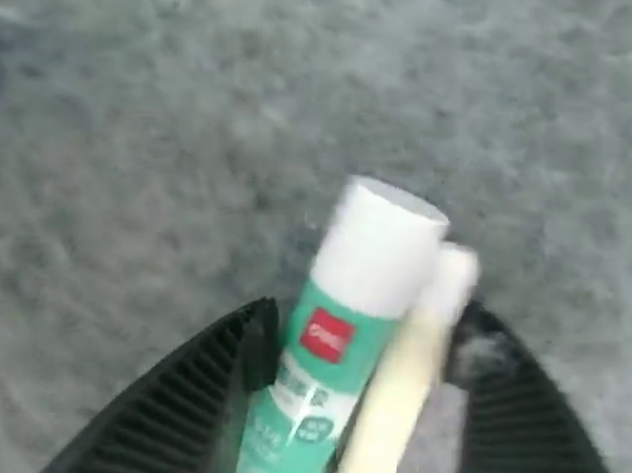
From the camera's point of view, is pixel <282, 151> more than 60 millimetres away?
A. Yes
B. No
A
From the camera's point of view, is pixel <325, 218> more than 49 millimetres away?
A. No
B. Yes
B
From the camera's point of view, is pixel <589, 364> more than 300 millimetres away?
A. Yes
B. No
B
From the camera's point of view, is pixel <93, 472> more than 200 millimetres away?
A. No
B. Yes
A
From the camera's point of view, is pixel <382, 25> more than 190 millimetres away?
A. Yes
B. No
B
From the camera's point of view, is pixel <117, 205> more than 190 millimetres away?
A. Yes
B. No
B
